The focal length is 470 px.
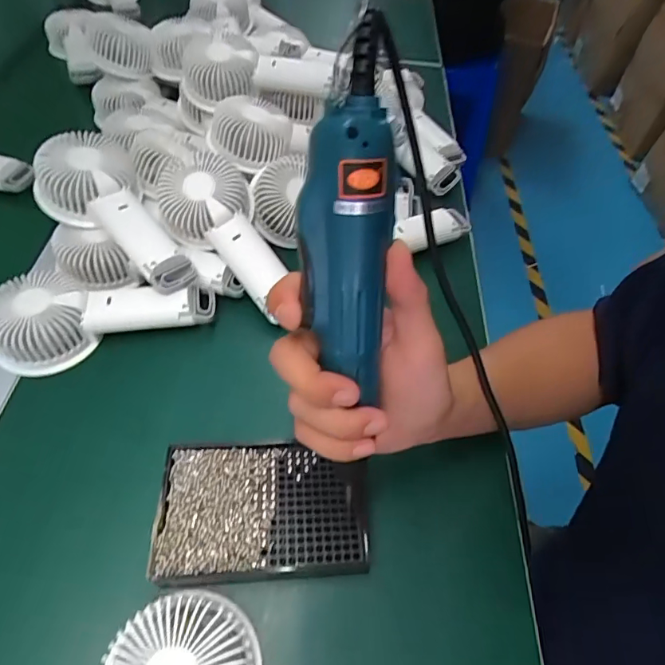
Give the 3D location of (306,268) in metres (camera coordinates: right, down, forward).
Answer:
(-0.012, -0.030, 0.222)

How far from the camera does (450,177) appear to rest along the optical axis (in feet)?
1.82

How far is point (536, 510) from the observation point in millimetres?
639

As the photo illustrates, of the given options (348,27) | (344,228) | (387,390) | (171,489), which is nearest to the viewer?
(344,228)

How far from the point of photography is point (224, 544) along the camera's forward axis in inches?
12.13

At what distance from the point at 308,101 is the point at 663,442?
1.512 ft

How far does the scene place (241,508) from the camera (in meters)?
0.33

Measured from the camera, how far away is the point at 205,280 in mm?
431

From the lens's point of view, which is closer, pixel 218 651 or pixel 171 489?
pixel 218 651

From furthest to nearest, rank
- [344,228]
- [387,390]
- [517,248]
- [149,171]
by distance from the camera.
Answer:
[517,248] > [149,171] > [387,390] > [344,228]

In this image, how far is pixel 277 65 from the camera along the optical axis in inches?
19.78

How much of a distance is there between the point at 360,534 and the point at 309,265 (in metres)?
0.20

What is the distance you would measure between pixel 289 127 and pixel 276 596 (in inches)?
16.71

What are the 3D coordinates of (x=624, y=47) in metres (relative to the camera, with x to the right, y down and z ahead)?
(1.311, -1.281, 2.115)

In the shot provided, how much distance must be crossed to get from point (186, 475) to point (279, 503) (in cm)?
6.7

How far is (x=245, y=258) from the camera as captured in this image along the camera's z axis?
42.5cm

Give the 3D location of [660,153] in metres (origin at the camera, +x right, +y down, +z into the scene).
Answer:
(1.079, -0.589, 1.550)

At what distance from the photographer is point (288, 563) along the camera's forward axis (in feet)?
1.01

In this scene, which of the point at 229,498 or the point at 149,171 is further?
the point at 149,171

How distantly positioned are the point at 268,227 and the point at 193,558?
0.30m

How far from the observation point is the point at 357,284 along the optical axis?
22.0cm

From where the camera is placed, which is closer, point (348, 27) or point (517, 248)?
point (348, 27)

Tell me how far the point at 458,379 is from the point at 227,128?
33.0cm
